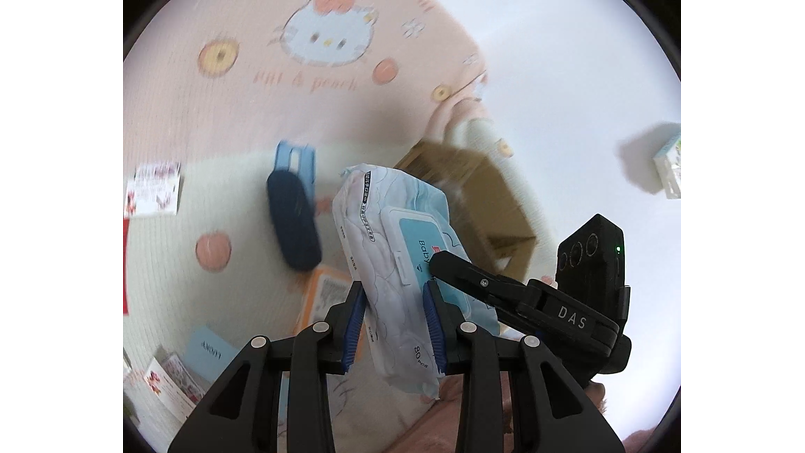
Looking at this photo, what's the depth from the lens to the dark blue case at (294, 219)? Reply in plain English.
Along the camera's viewing axis, the dark blue case at (294, 219) is 262 millimeters out.

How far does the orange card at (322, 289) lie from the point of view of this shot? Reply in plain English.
Measured from the camera, the orange card at (322, 289) is 234 millimeters away.

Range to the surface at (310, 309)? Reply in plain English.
In camera coordinates, the surface at (310, 309) has a depth of 219 millimeters.

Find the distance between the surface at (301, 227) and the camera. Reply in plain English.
The range from the camera to the surface at (301, 227) is 265 millimeters.

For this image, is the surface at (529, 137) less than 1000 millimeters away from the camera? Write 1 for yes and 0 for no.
1

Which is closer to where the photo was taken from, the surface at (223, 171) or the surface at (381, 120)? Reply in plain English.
Looking at the surface at (223, 171) and the surface at (381, 120), the camera sits closer to the surface at (223, 171).

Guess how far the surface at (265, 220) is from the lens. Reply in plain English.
In camera coordinates, the surface at (265, 220) has a depth of 264 millimeters.

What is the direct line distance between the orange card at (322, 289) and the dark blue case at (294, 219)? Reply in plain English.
A string stretched from the orange card at (322, 289) to the dark blue case at (294, 219) would measure 102 millimeters.

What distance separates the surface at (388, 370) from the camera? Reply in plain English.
The distance from the camera to the surface at (388, 370) comes out to 116 millimeters.

